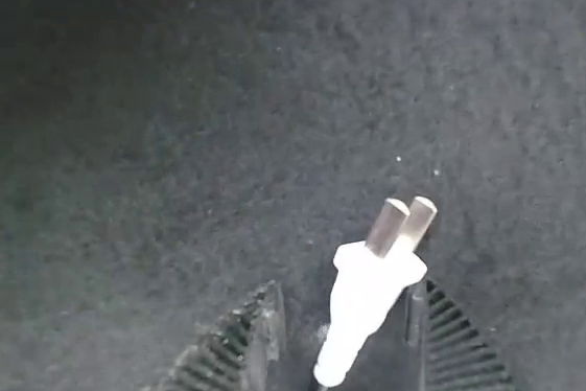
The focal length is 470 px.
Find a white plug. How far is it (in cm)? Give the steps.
Location: (379, 267)
Edge pixels: (333, 260), (392, 305)
Size in the image = sqrt((392 - 333)**2 + (305 - 260)**2) = 74 px
Physical size ~ 1.8 cm
Depth = focal length * physical size / size in the image = 470 * 1.8 / 74 = 11.4 cm
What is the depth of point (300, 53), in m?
0.105
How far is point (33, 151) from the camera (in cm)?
9.9
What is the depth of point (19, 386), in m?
0.110
